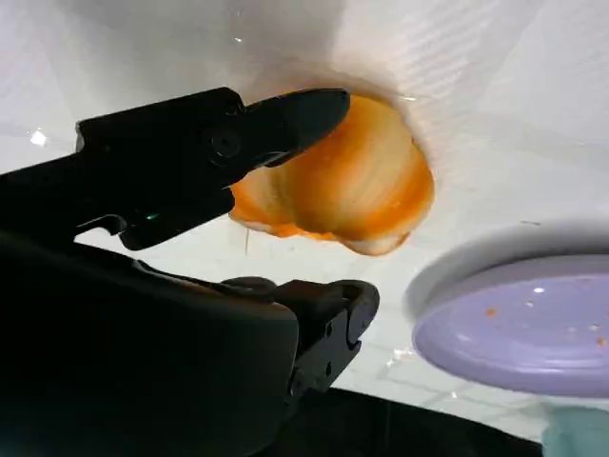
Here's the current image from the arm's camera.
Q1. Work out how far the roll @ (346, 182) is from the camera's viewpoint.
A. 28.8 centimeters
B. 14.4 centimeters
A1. B

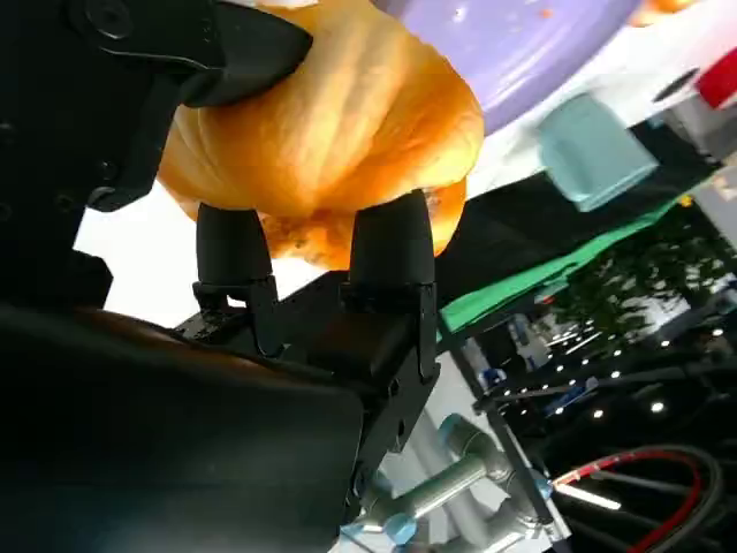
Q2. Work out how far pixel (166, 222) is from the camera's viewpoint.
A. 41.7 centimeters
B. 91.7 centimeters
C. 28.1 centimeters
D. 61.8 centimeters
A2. C

